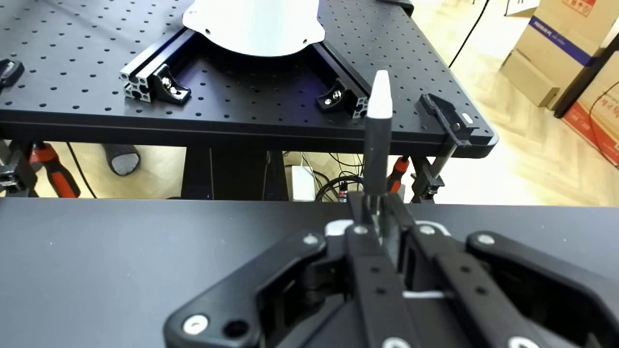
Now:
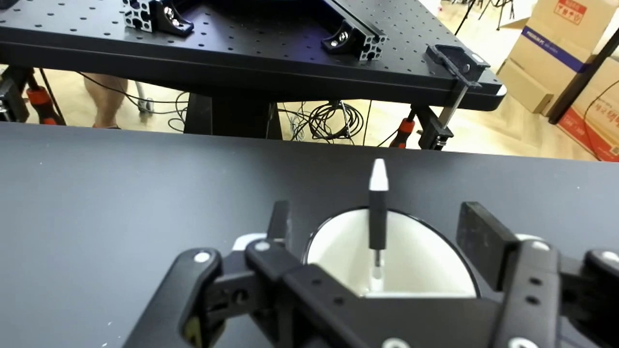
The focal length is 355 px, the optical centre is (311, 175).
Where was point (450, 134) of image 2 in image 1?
[442, 184]
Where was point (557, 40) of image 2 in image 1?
[565, 32]
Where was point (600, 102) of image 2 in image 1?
[607, 97]
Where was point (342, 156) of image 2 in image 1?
[335, 216]
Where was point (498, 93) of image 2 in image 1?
[489, 143]
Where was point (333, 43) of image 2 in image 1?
[327, 102]
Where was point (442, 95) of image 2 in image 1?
[434, 147]
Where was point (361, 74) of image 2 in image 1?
[354, 133]
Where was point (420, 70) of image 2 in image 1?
[412, 125]
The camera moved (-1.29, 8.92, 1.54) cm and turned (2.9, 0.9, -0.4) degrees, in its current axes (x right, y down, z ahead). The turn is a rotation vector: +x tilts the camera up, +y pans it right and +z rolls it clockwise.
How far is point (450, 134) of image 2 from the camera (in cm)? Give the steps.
Match in image 1: (442, 184)
Lens distortion: small
Corrected for the turn = (442, 184) rotated by (-2.9, -0.9, 0.4) degrees = (436, 203)
Disparity in y = 203 - 134 = 69 px
Pixels from centre = 203 - 175 = 28 px
Depth = (focal length · move down - pixels from centre · move ahead) / disparity = (355 · 8.92 - 28 · 1.54) / 69 = (3166.6 - 43.12) / 69 = 3123.48 / 69 = 45.3 cm
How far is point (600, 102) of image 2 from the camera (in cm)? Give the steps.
Match in image 1: (607, 97)
Lens distortion: small
Corrected for the turn = (607, 97) rotated by (-2.9, -0.9, 0.4) degrees = (595, 119)
Disparity in y = 119 - 102 = 17 px
Pixels from centre = 119 - 175 = -56 px
Depth = (focal length · move down - pixels from centre · move ahead) / disparity = (355 · 8.92 - (-56) · 1.54) / 17 = (3166.6 - (-86.24)) / 17 = 3252.84 / 17 = 191.3 cm
